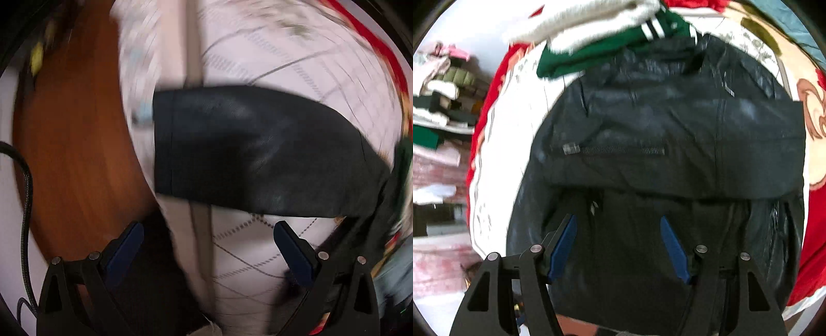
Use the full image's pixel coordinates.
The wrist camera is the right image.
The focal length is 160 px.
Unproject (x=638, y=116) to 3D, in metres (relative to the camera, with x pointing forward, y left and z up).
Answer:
(0.234, -0.030, 0.088)

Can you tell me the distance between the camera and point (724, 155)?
7.25 inches

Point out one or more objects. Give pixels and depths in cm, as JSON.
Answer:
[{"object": "jacket", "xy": [666, 144], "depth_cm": 21.8}]

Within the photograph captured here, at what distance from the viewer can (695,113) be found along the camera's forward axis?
0.666 ft

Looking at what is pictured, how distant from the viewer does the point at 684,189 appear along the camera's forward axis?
204 mm

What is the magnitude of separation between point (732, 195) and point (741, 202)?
2.4cm

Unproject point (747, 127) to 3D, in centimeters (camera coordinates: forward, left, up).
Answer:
(17.3, -19.6, 6.8)

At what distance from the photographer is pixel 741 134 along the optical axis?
176 mm

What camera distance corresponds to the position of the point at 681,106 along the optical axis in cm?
21.4

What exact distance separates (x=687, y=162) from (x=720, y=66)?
19.4 centimetres

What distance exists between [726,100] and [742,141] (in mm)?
70

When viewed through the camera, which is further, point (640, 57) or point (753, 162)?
point (640, 57)

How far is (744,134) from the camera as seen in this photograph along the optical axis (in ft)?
0.572

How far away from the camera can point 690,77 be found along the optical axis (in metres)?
0.213

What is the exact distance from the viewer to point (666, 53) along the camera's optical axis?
8.79 inches

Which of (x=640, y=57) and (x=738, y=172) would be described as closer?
(x=738, y=172)

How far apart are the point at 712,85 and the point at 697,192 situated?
176 mm
